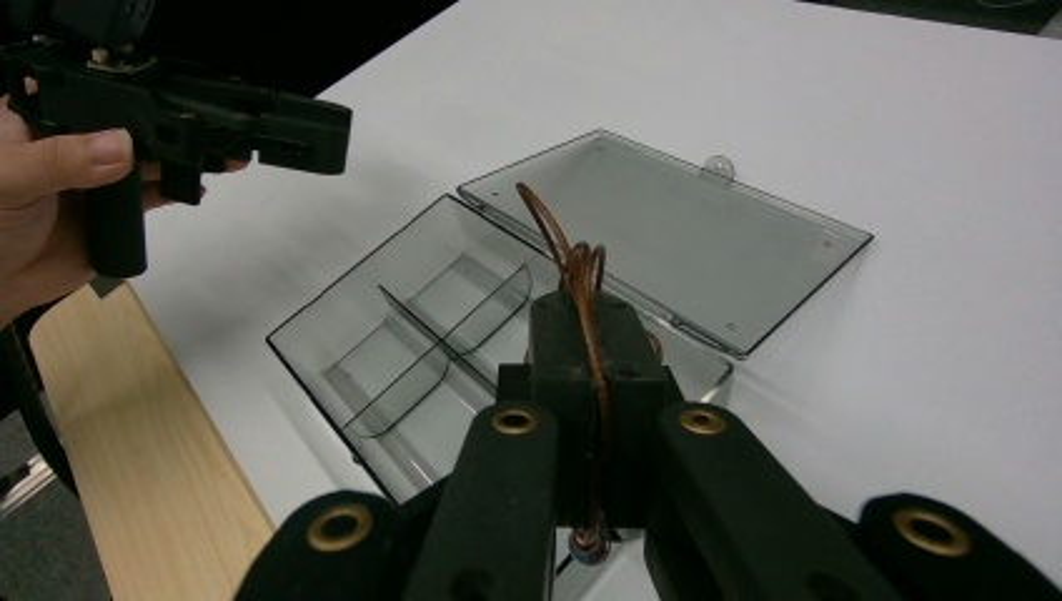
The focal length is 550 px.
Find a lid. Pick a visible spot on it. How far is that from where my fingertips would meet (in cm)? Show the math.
Where the fingertips would meet: pixel (573, 331), depth ≈ 11.2 cm
Lid: pixel (725, 256), depth ≈ 28.8 cm
Forward = object depth − fingertip depth = 28.8 − 11.2 = 17.6 cm
Right of the fingertips ≈ 9.4 cm
Down from the fingertips ≈ -2.9 cm
Total distance = √(forward² + right² + down²) = √(17.6² + 9.4² + (-2.9)²) = 20.2 cm
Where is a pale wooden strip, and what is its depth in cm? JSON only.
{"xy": [179, 519], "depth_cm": 29.4}
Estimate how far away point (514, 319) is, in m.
0.295
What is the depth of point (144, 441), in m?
0.333
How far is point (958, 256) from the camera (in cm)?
25.6
